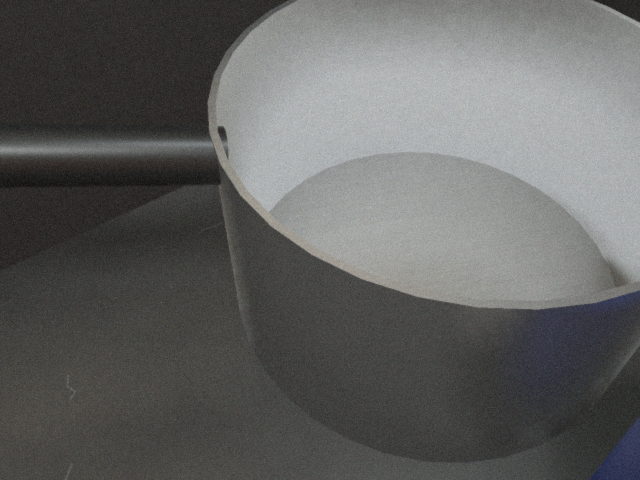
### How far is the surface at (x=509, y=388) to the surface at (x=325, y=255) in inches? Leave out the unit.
3.3

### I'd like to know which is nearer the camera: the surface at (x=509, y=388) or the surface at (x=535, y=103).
surface at (x=509, y=388)

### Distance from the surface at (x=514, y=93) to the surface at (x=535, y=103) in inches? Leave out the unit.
0.5

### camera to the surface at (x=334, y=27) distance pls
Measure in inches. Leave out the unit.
13.1

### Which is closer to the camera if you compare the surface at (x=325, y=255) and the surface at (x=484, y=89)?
surface at (x=325, y=255)

